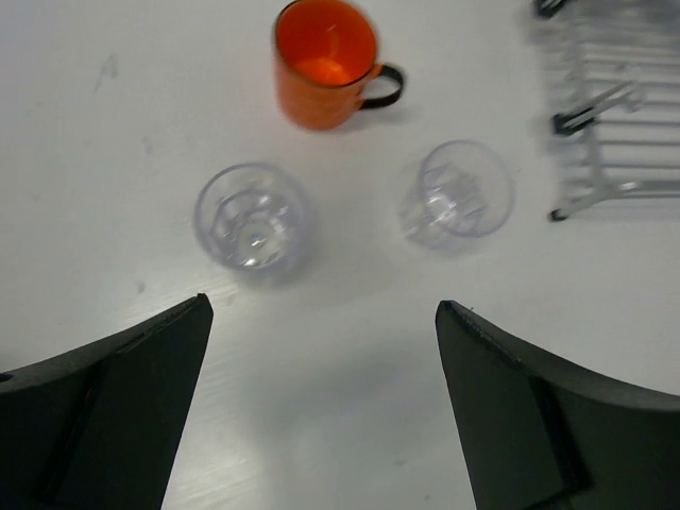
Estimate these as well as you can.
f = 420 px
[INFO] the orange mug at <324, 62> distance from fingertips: 0.341m
